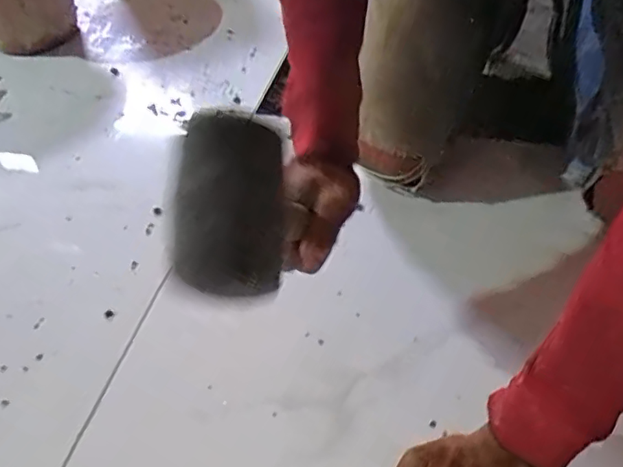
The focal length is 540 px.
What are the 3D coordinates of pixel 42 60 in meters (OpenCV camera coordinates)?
(-0.464, -0.290, 0.961)

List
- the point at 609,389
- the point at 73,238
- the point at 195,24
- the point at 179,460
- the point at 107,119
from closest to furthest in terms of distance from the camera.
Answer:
1. the point at 609,389
2. the point at 179,460
3. the point at 73,238
4. the point at 107,119
5. the point at 195,24

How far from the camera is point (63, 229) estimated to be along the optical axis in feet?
2.235

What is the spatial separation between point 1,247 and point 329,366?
0.440 m

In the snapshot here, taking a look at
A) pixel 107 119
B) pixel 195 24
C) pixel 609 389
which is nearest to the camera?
pixel 609 389

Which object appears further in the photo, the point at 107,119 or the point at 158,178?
the point at 107,119

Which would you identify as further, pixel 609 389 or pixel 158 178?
pixel 158 178

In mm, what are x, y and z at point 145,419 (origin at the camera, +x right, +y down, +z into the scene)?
(-156, 176, 489)

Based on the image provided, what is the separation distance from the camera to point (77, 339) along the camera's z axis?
0.553 m

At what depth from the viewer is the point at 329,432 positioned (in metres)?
0.470

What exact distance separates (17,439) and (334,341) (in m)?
0.308

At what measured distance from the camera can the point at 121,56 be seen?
3.162 ft

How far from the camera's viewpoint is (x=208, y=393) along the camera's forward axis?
50.6cm

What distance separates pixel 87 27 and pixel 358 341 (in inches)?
33.00

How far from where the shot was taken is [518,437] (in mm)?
384

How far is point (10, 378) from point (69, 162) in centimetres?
35.1

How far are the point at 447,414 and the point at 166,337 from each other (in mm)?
288

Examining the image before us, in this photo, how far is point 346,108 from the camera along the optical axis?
0.464 meters

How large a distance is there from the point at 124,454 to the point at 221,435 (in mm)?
87

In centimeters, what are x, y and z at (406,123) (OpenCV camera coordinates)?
(10.4, -11.6, 61.7)

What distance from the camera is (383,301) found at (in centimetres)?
56.5

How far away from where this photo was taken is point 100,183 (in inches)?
29.29

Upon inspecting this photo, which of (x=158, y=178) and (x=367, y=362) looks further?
(x=158, y=178)
